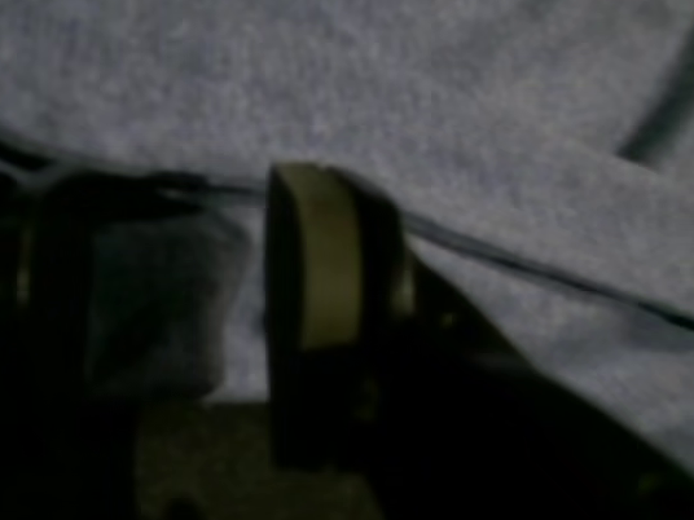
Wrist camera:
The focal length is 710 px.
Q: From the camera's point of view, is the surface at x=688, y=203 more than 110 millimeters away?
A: Yes.
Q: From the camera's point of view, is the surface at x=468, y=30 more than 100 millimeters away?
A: Yes.
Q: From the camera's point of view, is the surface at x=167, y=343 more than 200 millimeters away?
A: No.
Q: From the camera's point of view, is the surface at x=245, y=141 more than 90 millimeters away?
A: Yes.
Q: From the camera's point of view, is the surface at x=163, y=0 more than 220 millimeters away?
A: No.
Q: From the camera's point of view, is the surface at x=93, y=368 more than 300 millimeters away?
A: No.
